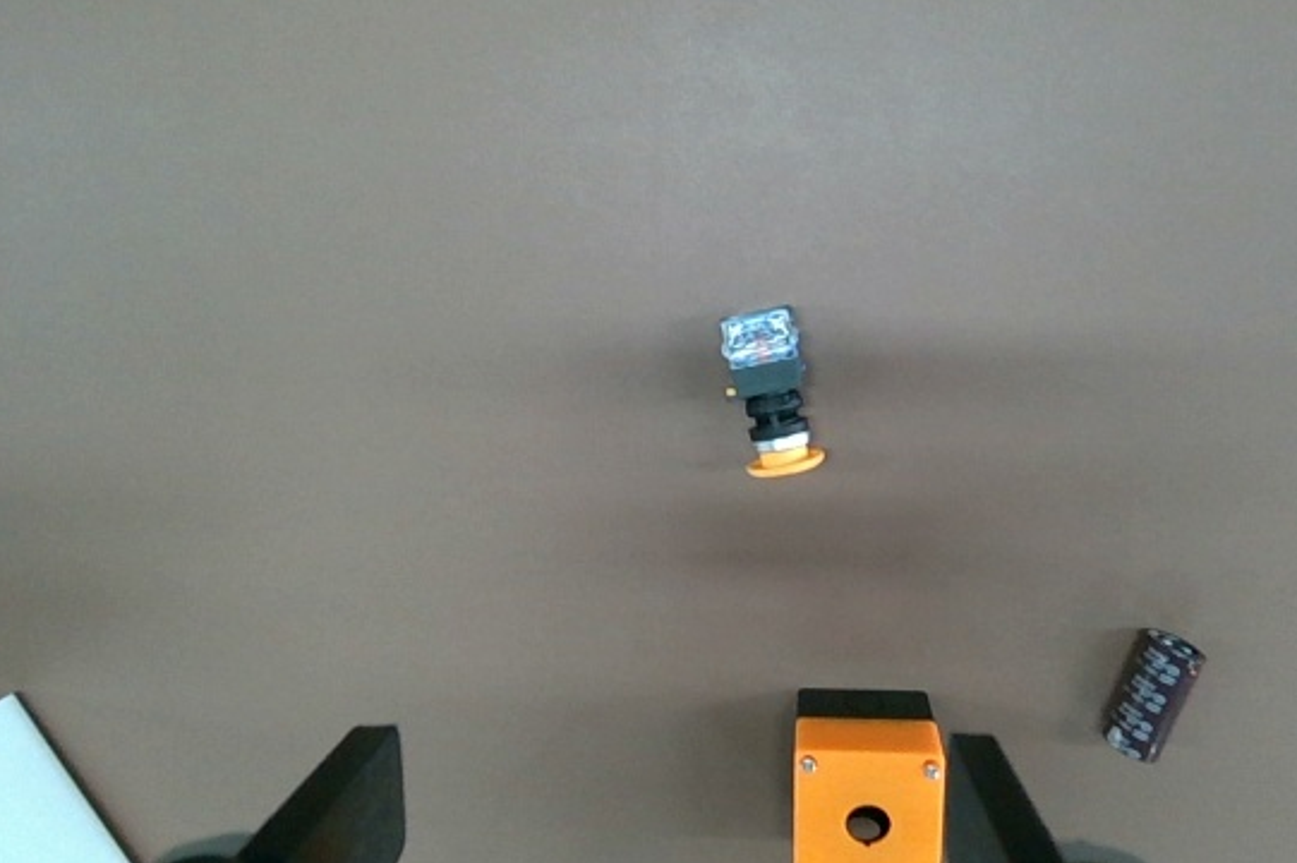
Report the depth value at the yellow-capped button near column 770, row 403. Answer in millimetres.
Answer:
447
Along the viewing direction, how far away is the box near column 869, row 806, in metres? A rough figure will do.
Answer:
0.46
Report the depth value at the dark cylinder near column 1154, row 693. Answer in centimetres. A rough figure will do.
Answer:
47
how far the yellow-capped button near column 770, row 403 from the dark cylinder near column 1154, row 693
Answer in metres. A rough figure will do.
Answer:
0.24
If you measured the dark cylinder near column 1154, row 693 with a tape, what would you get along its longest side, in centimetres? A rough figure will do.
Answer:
7
